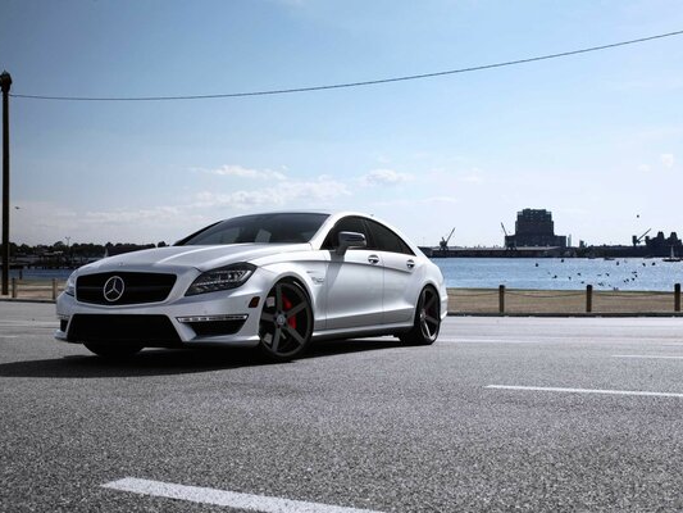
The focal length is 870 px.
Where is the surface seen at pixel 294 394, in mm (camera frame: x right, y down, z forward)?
(-357, 1037, 6578)

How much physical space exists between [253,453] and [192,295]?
373 cm

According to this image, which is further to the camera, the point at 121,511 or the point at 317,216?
the point at 317,216

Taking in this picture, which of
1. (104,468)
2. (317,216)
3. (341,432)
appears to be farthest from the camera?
(317,216)

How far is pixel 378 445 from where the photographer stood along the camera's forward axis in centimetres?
469

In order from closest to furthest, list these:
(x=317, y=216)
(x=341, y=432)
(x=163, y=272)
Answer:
(x=341, y=432)
(x=163, y=272)
(x=317, y=216)

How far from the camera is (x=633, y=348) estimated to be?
10708mm

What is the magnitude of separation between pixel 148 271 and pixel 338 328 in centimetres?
228

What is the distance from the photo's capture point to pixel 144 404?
612cm

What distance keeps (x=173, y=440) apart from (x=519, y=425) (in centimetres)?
206

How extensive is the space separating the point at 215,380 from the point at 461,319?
13587mm

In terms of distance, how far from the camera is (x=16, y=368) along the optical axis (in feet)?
27.4

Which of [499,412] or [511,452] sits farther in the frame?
[499,412]

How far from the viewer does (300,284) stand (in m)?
8.82

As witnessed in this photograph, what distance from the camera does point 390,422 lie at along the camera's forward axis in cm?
538

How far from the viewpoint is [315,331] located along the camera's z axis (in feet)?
29.6

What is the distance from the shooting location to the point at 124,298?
8.25 metres

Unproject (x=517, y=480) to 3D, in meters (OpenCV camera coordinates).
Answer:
(0.79, 1.00, 3.92)

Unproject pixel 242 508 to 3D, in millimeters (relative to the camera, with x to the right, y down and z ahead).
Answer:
(-394, 1005, 3490)

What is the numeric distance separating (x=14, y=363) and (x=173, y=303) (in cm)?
204

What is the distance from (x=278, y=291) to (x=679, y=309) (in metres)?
20.6

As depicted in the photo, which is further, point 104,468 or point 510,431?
point 510,431

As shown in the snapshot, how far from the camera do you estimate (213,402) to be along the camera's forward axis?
624 centimetres
